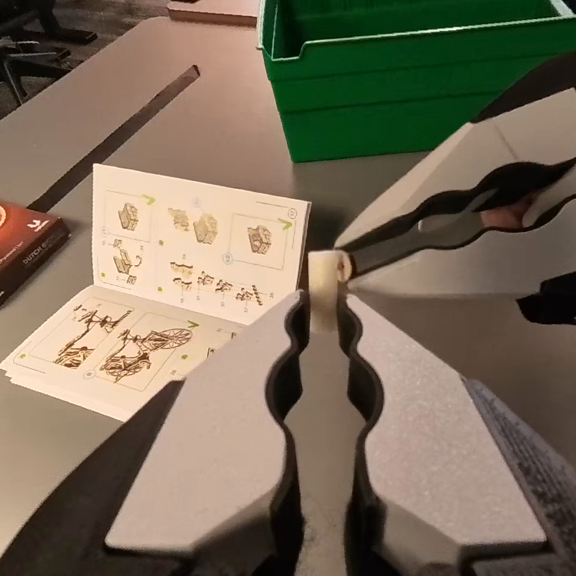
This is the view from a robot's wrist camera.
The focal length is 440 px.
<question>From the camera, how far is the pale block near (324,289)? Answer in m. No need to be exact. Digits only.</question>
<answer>0.15</answer>
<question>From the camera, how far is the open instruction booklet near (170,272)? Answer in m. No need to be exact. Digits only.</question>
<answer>0.32</answer>
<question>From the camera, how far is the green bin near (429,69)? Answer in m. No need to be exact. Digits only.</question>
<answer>0.35</answer>
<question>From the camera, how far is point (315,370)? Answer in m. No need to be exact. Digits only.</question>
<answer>0.27</answer>
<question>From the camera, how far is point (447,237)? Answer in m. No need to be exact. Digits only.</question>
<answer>0.31</answer>
